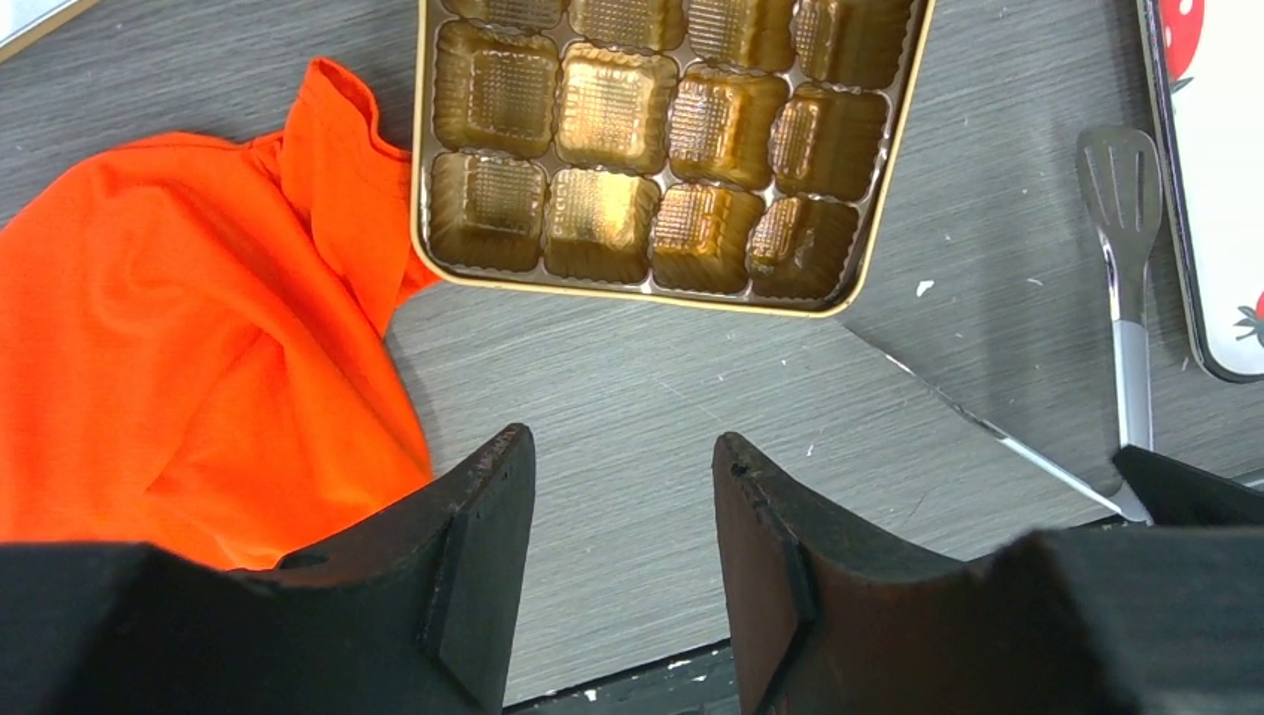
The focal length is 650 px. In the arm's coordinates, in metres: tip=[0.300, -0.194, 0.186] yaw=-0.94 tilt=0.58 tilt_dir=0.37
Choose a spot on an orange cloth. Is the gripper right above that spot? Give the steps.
Orange cloth: at (212, 268)
Where the gripper would land: (568, 293)
Offset right in the image: about -0.142 m
Offset up in the image: about 0.021 m
Image right, in the arm's axes = (cos(yaw), sin(yaw)) = (cos(-0.94), sin(-0.94)) = (0.590, -0.808)
Image up, in the arm's axes = (-sin(yaw), cos(yaw)) = (0.808, 0.590)
Move = offset right * image right + offset up * image up = -0.142 * (0.590, -0.808) + 0.021 * (0.808, 0.590) = (-0.067, 0.127) m
Goal = tip + move = (0.300, -0.194) + (-0.067, 0.127) = (0.233, -0.067) m
Length of the move = sqrt((-0.067)^2 + 0.127^2) = 0.144 m
Lined up (within 0.02 m)? 0.144 >= 0.02, so no
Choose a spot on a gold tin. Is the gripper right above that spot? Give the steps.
Gold tin: at (656, 137)
Where the gripper would land: (568, 293)
Offset right in the image: about 0.033 m
Offset up in the image: about 0.069 m
Image right, in the arm's axes = (cos(yaw), sin(yaw)) = (cos(-0.94), sin(-0.94)) = (0.590, -0.808)
Image up, in the arm's axes = (-sin(yaw), cos(yaw)) = (0.808, 0.590)
Move = offset right * image right + offset up * image up = 0.033 * (0.590, -0.808) + 0.069 * (0.808, 0.590) = (0.075, 0.014) m
Goal = tip + move = (0.300, -0.194) + (0.075, 0.014) = (0.375, -0.180) m
Length of the move = sqrt(0.075^2 + 0.014^2) = 0.076 m
Lined up (within 0.02 m)? 0.076 >= 0.02, so no
